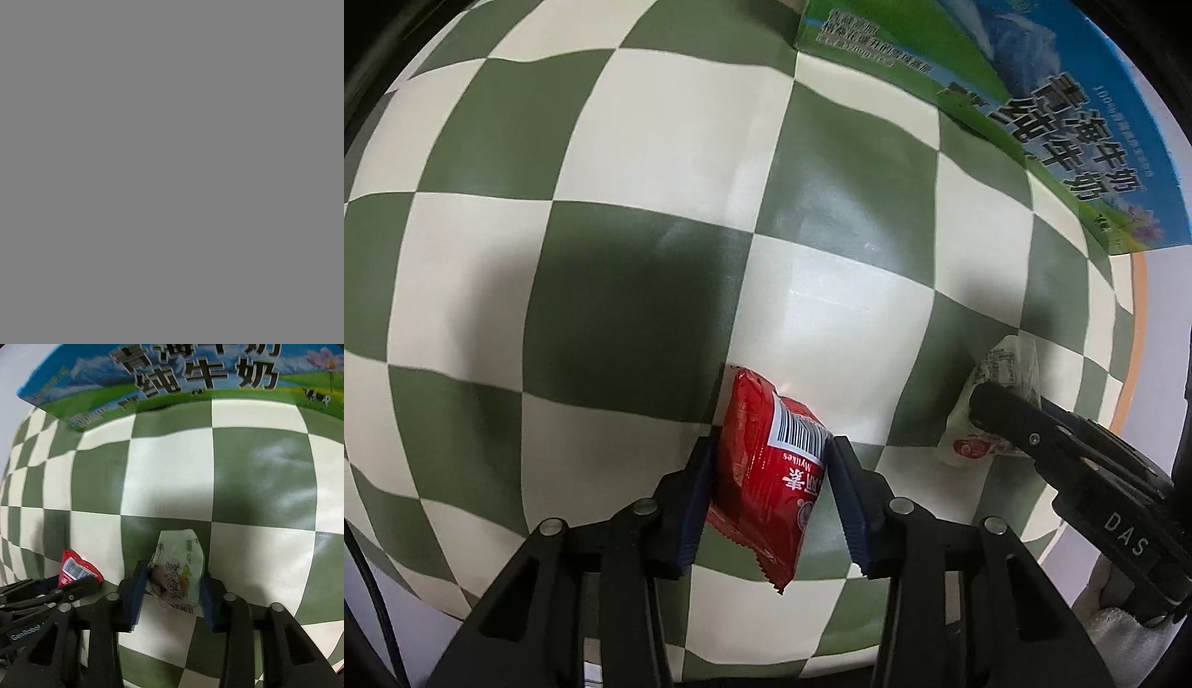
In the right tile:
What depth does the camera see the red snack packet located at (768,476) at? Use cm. Approx. 9.5 cm.
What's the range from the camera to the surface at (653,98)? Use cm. Approx. 9.1 cm.
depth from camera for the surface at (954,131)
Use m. Approx. 0.119 m.
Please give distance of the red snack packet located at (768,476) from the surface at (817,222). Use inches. Approx. 3.5 in.
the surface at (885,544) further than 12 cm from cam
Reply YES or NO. NO.
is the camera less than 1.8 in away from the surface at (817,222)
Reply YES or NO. NO.
